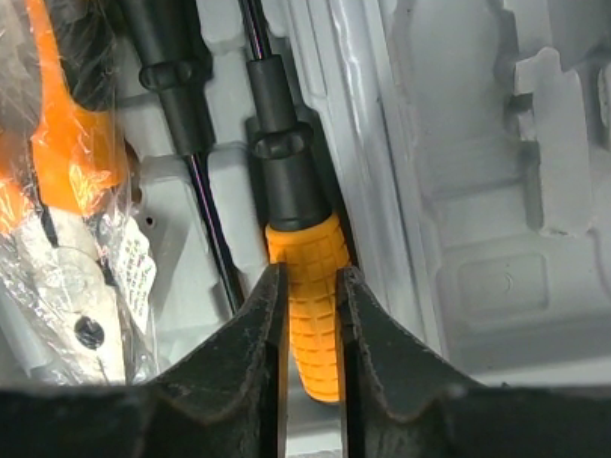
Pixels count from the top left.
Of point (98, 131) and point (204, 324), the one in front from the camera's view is point (98, 131).
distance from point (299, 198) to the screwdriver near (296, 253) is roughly 1.5 cm
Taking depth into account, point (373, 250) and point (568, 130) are 5.6 cm apart.
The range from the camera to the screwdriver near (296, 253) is 15.0 cm.
